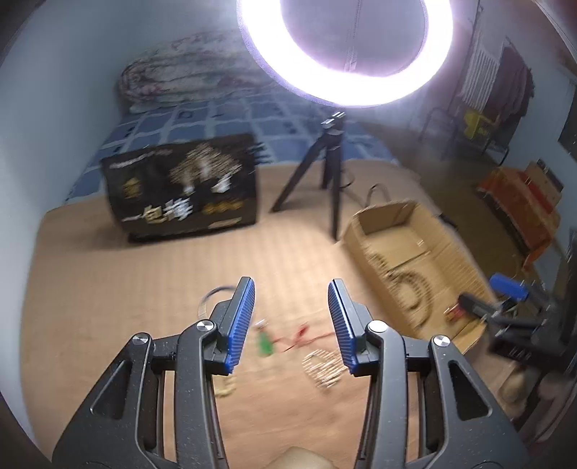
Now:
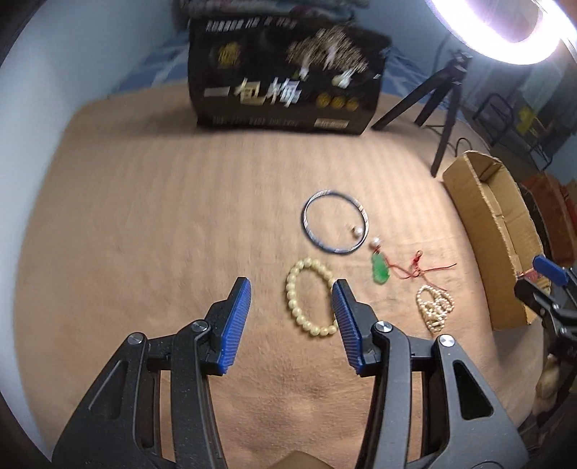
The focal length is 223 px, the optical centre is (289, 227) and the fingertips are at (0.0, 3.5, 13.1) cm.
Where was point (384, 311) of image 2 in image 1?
[271, 377]
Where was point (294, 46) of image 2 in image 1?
[174, 170]
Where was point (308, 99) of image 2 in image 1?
[198, 210]
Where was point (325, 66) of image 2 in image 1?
[202, 179]
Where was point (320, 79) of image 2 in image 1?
[202, 191]
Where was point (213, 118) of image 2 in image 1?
[136, 234]
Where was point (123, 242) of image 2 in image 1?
[90, 334]
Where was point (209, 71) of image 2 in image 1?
[122, 201]
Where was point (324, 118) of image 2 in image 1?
[217, 221]
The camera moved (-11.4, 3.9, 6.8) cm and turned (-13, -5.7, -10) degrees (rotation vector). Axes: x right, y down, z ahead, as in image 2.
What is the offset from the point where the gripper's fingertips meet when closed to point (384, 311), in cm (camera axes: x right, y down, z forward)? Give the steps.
Same point in image 1: (271, 377)
Lens distortion: too large to triangulate
Depth by eye ≈ 18.7 cm
Right of the camera ≈ 9.1 cm
Down from the camera ≈ 8.0 cm
Offset = (right, down, depth) − fingertips = (9.1, 8.0, 18.7) − (0.0, 3.5, 13.1) = (9.1, 4.5, 5.6) cm
Between the fingers? no
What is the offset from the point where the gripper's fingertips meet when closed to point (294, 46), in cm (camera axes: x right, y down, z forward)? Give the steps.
Same point in image 1: (174, 170)
Lens distortion: too large to triangulate
Depth by eye ≈ 18.4 cm
Right of the camera ≈ 0.6 cm
Down from the camera ≈ -19.9 cm
Offset = (right, down, depth) − fingertips = (0.6, -19.9, 18.4) − (0.0, 3.5, 13.1) = (0.6, -23.4, 5.3) cm
Between the fingers? no
